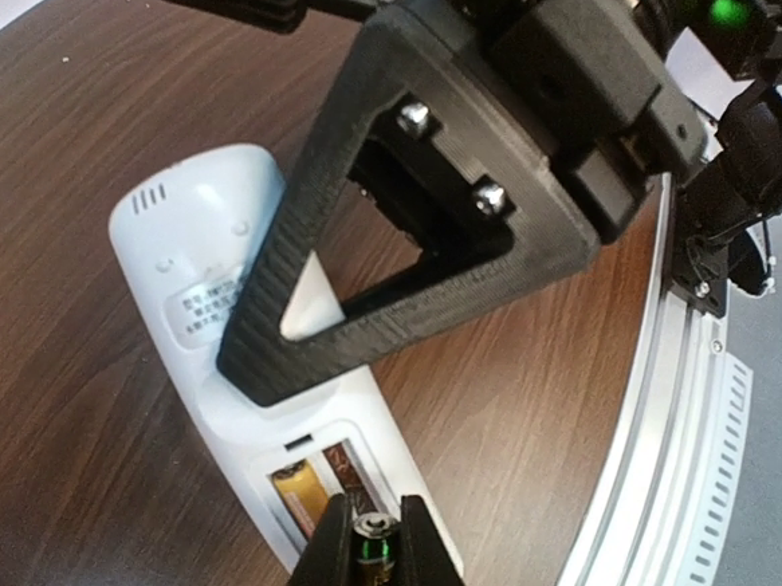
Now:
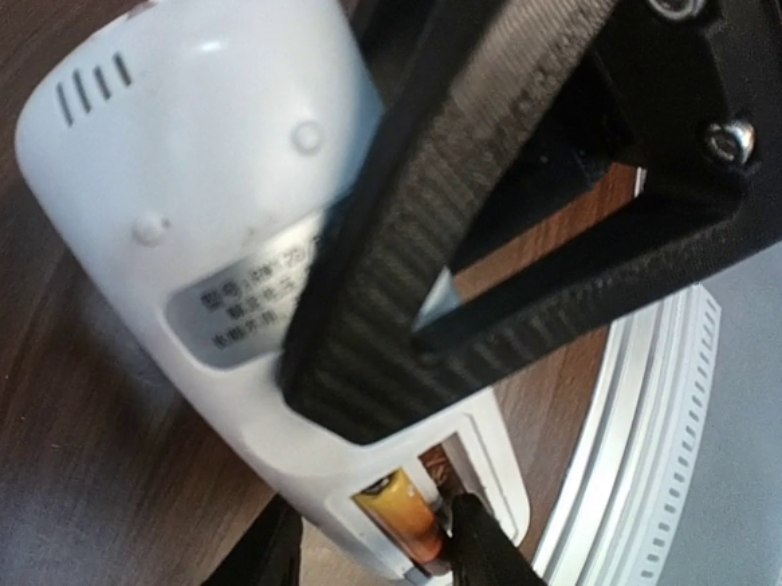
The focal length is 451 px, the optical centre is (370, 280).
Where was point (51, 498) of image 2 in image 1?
[167, 498]
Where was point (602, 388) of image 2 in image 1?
[619, 444]
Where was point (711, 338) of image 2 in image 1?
[742, 400]
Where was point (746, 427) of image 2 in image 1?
out of view
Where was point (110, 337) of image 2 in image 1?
hidden
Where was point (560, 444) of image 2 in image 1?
[576, 490]
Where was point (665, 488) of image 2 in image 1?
[697, 538]
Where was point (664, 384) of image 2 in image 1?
[687, 441]
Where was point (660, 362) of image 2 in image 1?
[681, 422]
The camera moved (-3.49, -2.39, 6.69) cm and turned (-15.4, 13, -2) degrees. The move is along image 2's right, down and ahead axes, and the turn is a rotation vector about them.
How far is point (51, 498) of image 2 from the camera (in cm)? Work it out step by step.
Match in image 1: (167, 498)
Lens distortion: too large to triangulate
Estimated depth ≈ 12.1 cm
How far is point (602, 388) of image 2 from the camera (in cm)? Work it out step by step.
Match in image 1: (619, 444)
Lens distortion: too large to triangulate
Estimated depth ≈ 22.0 cm
